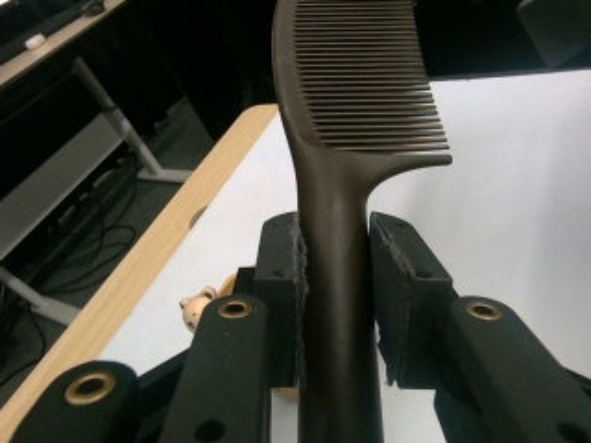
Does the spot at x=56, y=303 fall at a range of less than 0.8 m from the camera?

No

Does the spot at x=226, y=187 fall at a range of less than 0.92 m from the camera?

Yes

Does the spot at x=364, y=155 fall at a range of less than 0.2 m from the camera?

Yes

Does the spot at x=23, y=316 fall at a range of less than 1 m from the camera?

No

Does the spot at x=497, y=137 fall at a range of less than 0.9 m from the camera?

Yes

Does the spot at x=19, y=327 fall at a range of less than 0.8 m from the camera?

No

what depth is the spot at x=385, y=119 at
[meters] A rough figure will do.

0.10

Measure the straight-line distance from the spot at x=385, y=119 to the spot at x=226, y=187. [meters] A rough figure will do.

0.41

